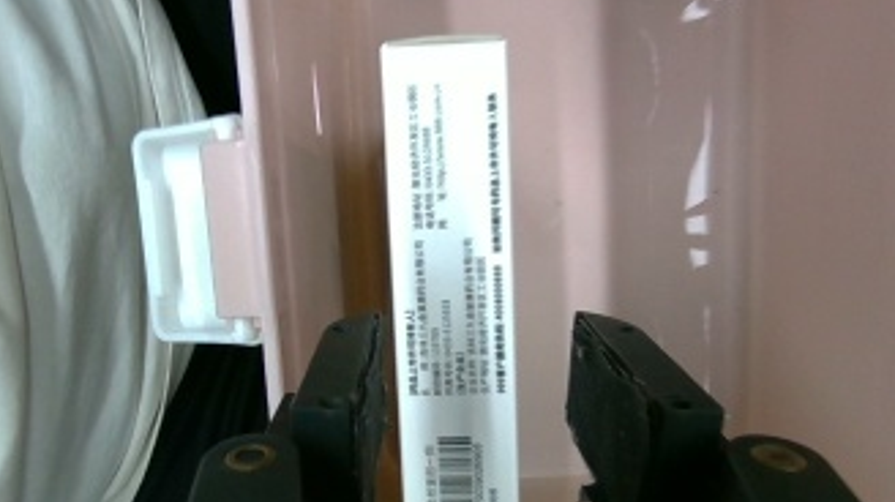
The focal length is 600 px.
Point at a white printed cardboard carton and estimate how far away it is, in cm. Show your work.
Location: (448, 268)
Edges: (395, 332), (515, 328)
Apparent size = √((515 − 395)² + (332 − 328)²) = 120 px
Actual size ≈ 2.8 cm
Depth = focal length × actual size / apparent size = 600 × 2.8 / 120 = 14.0 cm
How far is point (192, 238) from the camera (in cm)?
12.7
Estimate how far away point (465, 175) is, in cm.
13.3
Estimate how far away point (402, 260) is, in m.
0.135
